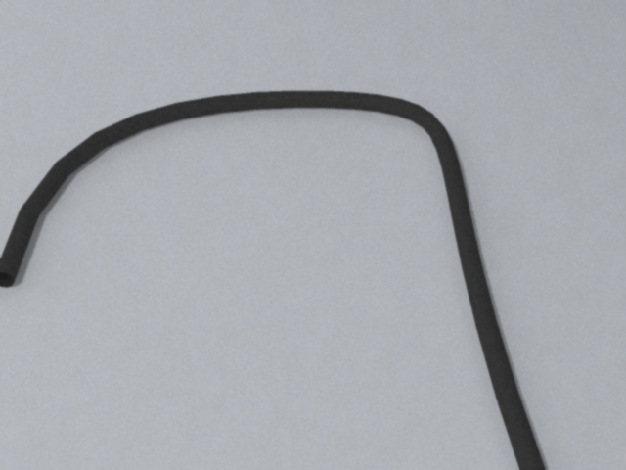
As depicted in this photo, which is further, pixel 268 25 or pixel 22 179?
pixel 268 25

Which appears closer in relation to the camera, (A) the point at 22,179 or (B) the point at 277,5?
(A) the point at 22,179

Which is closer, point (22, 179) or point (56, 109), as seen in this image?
point (22, 179)

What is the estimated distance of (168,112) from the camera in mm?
401

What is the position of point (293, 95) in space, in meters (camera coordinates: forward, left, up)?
(0.410, 0.007, 0.051)

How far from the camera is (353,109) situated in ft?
1.356

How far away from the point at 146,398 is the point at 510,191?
0.478 ft

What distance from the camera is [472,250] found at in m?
0.348

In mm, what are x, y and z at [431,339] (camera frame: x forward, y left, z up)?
(328, -34, -30)

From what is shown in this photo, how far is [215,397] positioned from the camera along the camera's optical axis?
1.016 feet

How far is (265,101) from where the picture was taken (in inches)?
16.10

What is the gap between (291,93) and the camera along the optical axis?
1.347ft

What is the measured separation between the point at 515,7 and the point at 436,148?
0.372 ft

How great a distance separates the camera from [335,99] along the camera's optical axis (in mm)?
410

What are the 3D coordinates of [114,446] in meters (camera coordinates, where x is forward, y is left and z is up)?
(0.296, 0.052, -0.055)

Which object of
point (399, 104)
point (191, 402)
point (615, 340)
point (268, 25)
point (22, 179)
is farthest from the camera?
point (268, 25)

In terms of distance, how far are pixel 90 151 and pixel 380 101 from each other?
10.5cm

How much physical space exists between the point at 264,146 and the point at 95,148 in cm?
5.8

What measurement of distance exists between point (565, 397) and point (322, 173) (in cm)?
11.8

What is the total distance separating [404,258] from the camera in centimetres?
35.4

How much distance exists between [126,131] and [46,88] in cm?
4.7

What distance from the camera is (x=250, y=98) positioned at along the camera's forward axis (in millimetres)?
408

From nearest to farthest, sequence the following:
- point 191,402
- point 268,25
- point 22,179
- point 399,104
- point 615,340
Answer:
point 191,402, point 615,340, point 22,179, point 399,104, point 268,25
